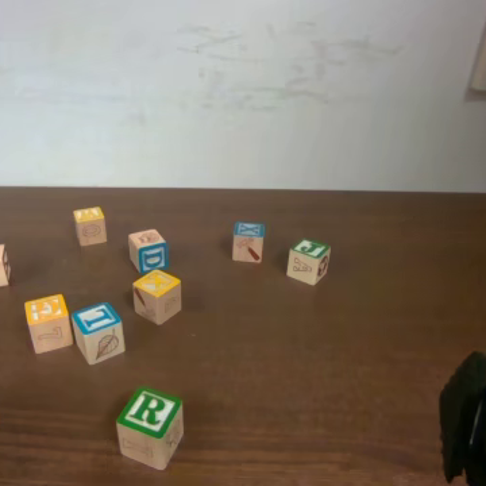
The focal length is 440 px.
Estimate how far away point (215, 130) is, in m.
0.58
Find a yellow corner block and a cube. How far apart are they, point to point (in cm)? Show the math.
Yellow corner block: pixel (43, 309), depth ≈ 34.2 cm
Cube: pixel (97, 324), depth ≈ 32.8 cm
Gap across the image ≈ 4.6 cm
Depth gap = 34.2 - 32.8 = 1.4 cm
Distance = sqrt(gap across the image^2 + depth gap^2) = sqrt(4.6^2 + 1.4^2) = 4.8 cm
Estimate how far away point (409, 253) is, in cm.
47.5
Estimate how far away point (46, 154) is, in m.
0.61
